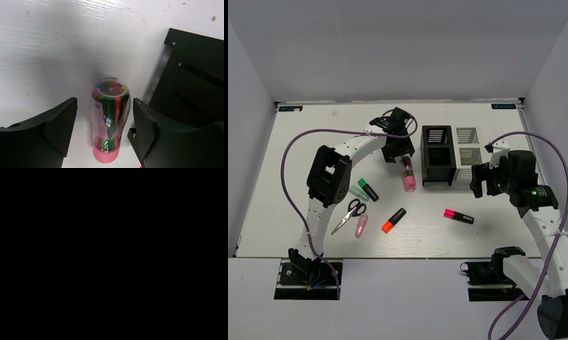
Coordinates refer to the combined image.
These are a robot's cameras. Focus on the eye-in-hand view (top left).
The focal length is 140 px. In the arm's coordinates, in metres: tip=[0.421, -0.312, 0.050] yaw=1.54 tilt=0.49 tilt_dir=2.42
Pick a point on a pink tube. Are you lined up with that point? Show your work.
Pink tube: at (109, 119)
Spot straight below the gripper: (104, 100)
Error right in the image: about 0.003 m
Error up in the image: about -0.020 m
Image right, in the arm's axes = (cos(yaw), sin(yaw)) = (cos(1.54), sin(1.54)) = (0.031, 1.000)
Image up, in the arm's axes = (-sin(yaw), cos(yaw)) = (-1.000, 0.031)
Move = error right * image right + error up * image up = 0.003 * (0.031, 1.000) + (-0.020) * (-1.000, 0.031) = (0.020, 0.002) m
Goal = tip + move = (0.421, -0.312) + (0.020, 0.002) = (0.441, -0.310) m
Length of the move = sqrt(0.020^2 + 0.002^2) = 0.02010 m
Lined up (within 0.02 m)? 0.02010 >= 0.02, so no
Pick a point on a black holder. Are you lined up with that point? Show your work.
Black holder: at (196, 80)
Spot straight below the gripper: (104, 100)
Error right in the image: about 0.082 m
Error up in the image: about 0.028 m
Image right, in the arm's axes = (cos(yaw), sin(yaw)) = (cos(1.54), sin(1.54)) = (0.031, 1.000)
Image up, in the arm's axes = (-sin(yaw), cos(yaw)) = (-1.000, 0.031)
Move = error right * image right + error up * image up = 0.082 * (0.031, 1.000) + 0.028 * (-1.000, 0.031) = (-0.025, 0.083) m
Goal = tip + move = (0.421, -0.312) + (-0.025, 0.083) = (0.396, -0.229) m
Length of the move = sqrt((-0.025)^2 + 0.083^2) = 0.087 m
Lined up (within 0.02 m)? 0.087 >= 0.02, so no
